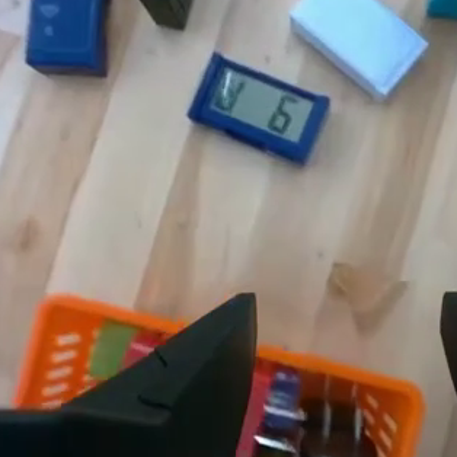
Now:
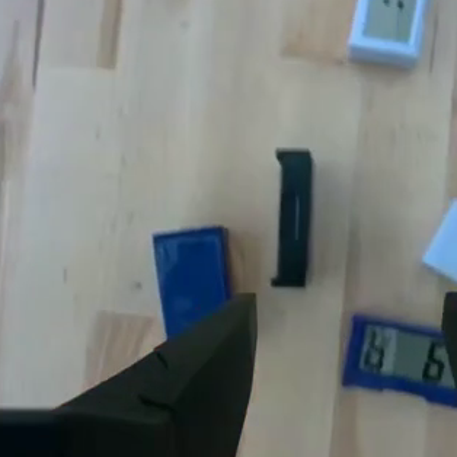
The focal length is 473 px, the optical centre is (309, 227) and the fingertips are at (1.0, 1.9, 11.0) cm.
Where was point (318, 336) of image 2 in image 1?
[179, 84]
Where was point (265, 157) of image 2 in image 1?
out of view
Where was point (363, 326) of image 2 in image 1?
[220, 67]
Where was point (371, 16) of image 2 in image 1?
out of view
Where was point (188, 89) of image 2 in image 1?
out of view
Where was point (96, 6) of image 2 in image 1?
out of view
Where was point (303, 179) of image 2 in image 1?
out of view
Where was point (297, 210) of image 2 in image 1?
out of view
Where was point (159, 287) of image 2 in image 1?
out of view
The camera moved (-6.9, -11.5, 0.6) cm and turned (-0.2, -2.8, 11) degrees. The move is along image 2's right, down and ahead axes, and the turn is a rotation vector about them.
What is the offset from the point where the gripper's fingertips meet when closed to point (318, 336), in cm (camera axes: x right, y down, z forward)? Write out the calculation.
Match in image 1: (179, 84)
Lens distortion: small
Without the rotation = (179, 84) rotated by (0.2, 2.8, -11) degrees = (179, 109)
Shift in y = 109 − 336 = -227 px
Pixels from centre = 109 − 227 = -118 px
Depth = (focal length × move down − pixels from centre × move ahead) ÷ shift = (473 × (-11.5) − (-118) × 0.6) ÷ (-227) = (-5439.5 − (-70.8)) ÷ (-227) = -5368.7 ÷ (-227) = 23.7 cm
Right of the camera = (x − centre x) × depth ÷ focal length = (318 − 309) × 23.7 ÷ 473 = 0.5 cm
Down from the camera = (y − centre y) × depth ÷ focal length = (336 − 227) × 23.7 ÷ 473 = 5.5 cm
From the fingertips = (right, down, depth) − fingertips = (0.5, 5.5, 23.7) − (1.0, 1.9, 11.0) = (-0.5, 3.6, 12.7) cm
Would the fingertips close on that exact spot? no
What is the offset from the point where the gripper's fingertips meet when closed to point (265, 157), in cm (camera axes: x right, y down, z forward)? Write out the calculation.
Match in image 1: out of view, so can't triangulate
Depth by eye ≈ 23.4 cm
Right of the camera = (x − centre x) × depth ÷ focal length = (265 − 309) × 23.4 ÷ 473 = -2.2 cm
Down from the camera = (y − centre y) × depth ÷ focal length = (157 − 227) × 23.4 ÷ 473 = -3.5 cm
From the fingertips = (right, down, depth) − fingertips = (-2.2, -3.5, 23.4) − (1.0, 1.9, 11.0) = (-3.2, -5.4, 12.4) cm
Would the fingertips close on that exact spot? no
